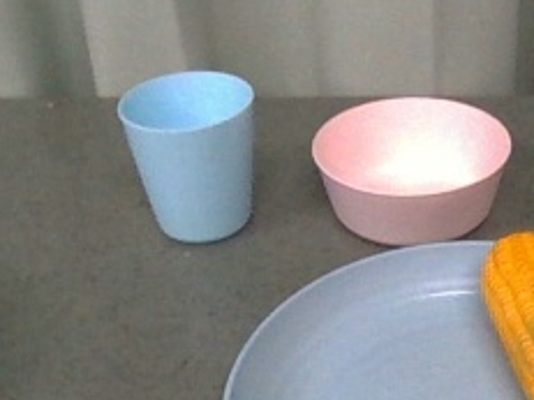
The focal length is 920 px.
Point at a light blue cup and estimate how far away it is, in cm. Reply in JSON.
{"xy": [211, 204], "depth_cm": 53.6}
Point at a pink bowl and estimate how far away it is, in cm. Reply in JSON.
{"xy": [412, 165], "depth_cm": 60.7}
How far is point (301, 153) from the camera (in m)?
0.651
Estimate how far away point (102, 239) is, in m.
0.563
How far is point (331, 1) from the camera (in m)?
0.687
